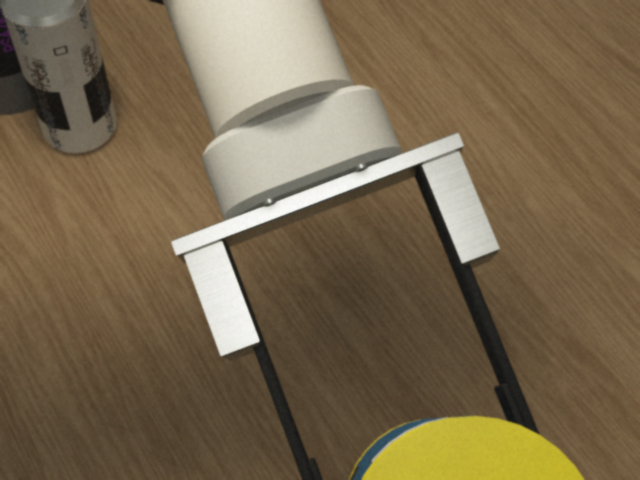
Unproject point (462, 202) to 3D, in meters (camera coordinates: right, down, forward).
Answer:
(0.049, -0.013, 0.393)

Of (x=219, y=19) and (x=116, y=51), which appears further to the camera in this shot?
(x=116, y=51)

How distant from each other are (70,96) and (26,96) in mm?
79

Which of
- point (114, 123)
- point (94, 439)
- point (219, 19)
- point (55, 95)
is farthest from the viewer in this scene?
point (114, 123)

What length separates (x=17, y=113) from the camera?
81.6 cm

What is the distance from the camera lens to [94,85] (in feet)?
2.458

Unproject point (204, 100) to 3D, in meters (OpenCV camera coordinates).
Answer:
(-0.041, -0.050, 0.404)

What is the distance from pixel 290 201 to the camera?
395 mm

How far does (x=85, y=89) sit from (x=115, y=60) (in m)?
0.106

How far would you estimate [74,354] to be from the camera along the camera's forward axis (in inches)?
28.00

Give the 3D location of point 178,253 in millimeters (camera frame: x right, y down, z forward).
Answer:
(-49, 5, 393)

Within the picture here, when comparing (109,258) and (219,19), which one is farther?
(109,258)

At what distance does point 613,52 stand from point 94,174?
1.293 ft

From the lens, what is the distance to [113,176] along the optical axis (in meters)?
0.786

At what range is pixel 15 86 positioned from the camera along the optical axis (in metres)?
0.794

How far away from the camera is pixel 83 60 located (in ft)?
2.377

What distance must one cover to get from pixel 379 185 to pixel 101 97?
40.3 centimetres

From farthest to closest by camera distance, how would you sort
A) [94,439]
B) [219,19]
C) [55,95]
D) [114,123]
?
[114,123]
[55,95]
[94,439]
[219,19]

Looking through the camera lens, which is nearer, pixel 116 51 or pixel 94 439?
pixel 94 439

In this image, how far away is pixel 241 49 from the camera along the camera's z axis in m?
0.388

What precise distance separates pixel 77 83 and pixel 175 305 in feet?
0.518

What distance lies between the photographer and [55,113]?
756 millimetres

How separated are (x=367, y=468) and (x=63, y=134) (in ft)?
1.676
